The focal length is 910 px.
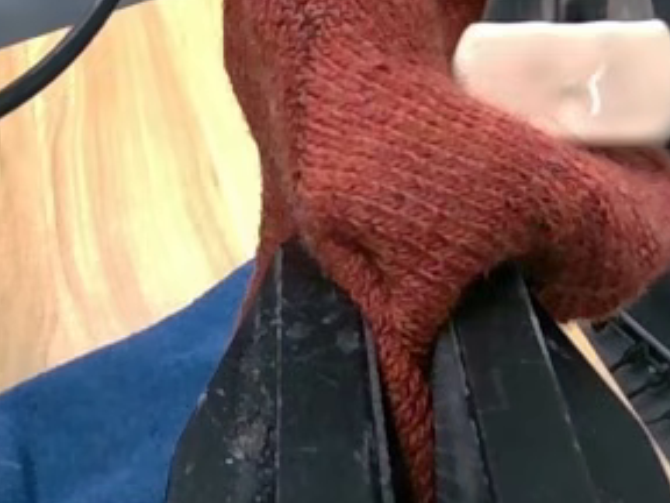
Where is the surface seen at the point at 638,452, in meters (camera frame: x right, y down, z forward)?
(0.021, 0.014, 0.066)

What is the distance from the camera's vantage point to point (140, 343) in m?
0.345

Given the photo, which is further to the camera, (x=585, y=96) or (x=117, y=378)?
(x=117, y=378)

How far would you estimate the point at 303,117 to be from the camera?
0.240 ft

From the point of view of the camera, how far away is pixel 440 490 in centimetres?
6.5

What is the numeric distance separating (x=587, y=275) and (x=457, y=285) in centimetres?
1.3

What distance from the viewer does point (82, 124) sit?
45.2cm

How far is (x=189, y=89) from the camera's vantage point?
18.00 inches

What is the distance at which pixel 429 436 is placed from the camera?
0.069 m

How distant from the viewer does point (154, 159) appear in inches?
16.77

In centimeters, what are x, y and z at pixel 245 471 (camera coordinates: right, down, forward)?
(-0.6, 1.5, 6.4)

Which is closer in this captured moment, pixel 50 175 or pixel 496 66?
pixel 496 66

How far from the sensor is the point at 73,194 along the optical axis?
1.374 ft

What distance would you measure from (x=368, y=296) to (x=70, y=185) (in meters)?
0.377

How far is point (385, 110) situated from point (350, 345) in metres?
0.018

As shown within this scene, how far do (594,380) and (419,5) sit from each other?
35 millimetres

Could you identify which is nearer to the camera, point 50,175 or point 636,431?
point 636,431

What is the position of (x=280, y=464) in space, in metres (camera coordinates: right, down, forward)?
(-0.004, 0.014, 0.062)

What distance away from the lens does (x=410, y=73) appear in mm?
74
